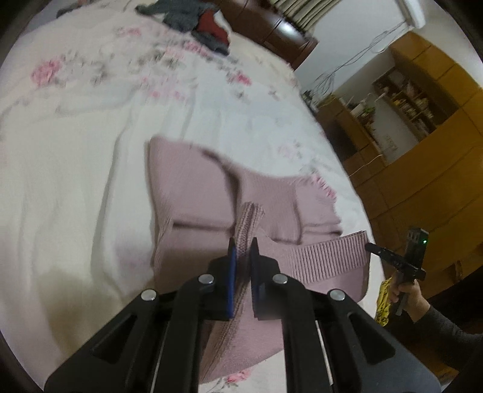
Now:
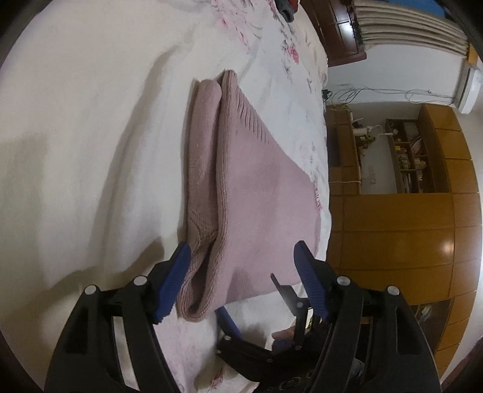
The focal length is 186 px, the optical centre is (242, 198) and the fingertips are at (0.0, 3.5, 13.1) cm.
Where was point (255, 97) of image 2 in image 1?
[206, 133]
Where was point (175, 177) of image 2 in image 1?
[143, 219]
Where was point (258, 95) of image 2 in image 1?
[209, 130]
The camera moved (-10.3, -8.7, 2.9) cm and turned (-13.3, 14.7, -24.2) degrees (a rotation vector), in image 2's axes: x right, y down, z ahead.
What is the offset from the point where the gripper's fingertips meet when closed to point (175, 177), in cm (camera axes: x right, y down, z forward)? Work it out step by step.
In image 1: (143, 219)
Lens distortion: too large to triangulate
Depth by eye ≈ 12.5 cm
Right of the camera ≈ -4.7 cm
Down from the camera ≈ -1.5 cm
From the fingertips = (right, down, depth) − fingertips = (-4.7, -1.5, 12.5) − (0.0, 3.5, 13.1) = (-4.7, -5.0, -0.6) cm
Between the fingers? no
